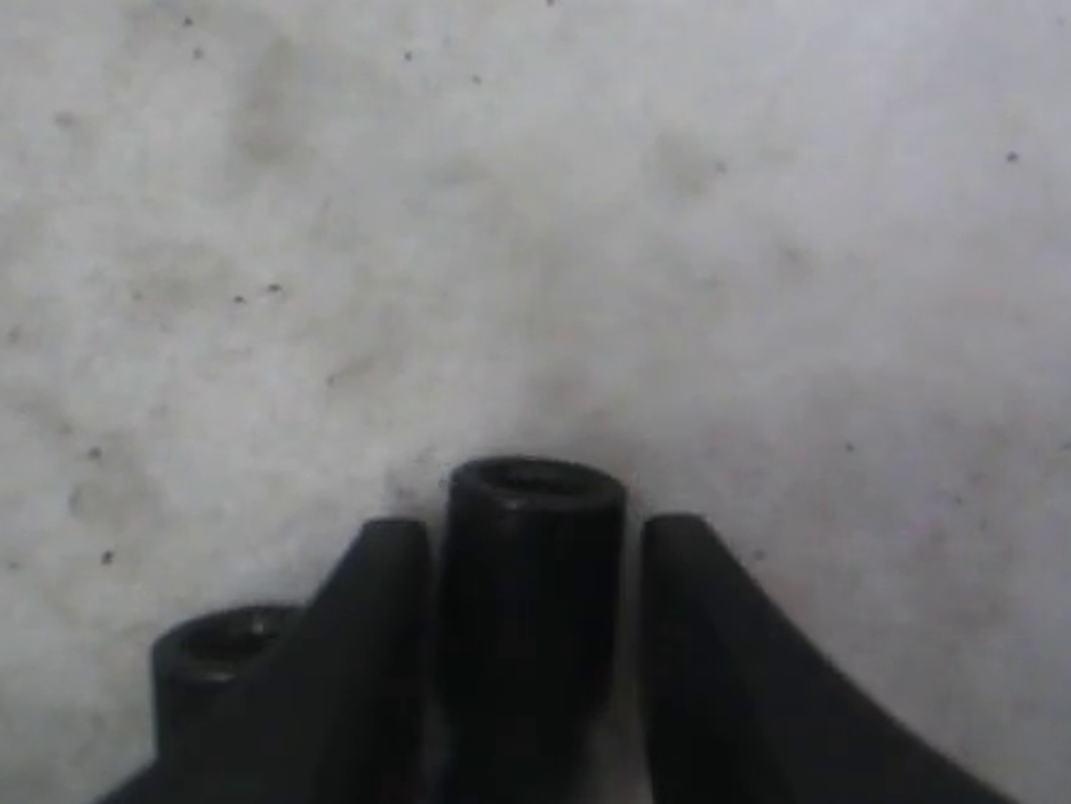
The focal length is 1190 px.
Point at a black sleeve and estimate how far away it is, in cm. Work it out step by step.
Location: (531, 680)
Opposite edges: (438, 648), (615, 660)
Apparent size = √((615 - 438)² + (660 - 648)²) = 177 px
Physical size ≈ 1.7 cm
Distance = focal length × physical size / apparent size = 1190 × 1.7 / 177 = 11.4 cm
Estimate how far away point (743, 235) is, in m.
0.124
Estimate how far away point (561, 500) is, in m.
0.111
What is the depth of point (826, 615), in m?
0.127
